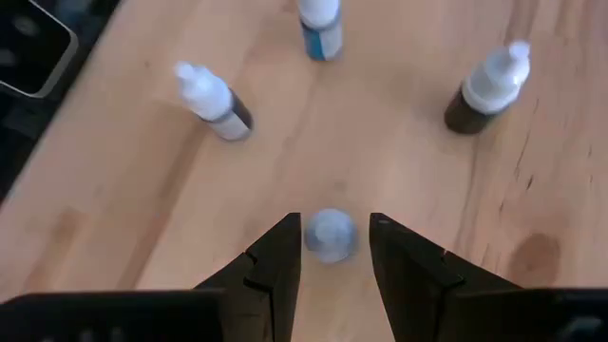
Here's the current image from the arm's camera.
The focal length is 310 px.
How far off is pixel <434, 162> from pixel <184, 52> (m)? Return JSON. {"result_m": 0.145}
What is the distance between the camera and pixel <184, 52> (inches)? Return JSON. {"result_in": 6.8}
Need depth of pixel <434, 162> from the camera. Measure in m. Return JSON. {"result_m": 0.137}
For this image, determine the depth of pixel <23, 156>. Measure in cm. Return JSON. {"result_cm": 17.0}
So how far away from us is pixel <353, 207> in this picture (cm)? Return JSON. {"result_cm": 13.7}
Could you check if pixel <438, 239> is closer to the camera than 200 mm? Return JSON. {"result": true}
